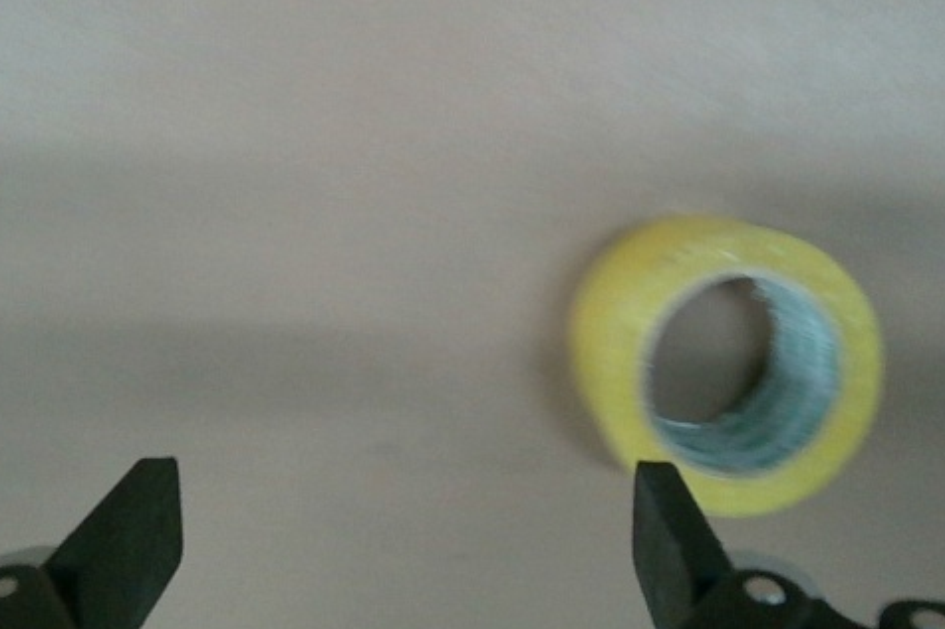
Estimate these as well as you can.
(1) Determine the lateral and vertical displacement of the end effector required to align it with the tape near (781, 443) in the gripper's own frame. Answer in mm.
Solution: Move the gripper 140 mm to the right and 41 mm down.
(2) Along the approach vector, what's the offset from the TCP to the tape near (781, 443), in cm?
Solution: The tape near (781, 443): 13.9 cm.
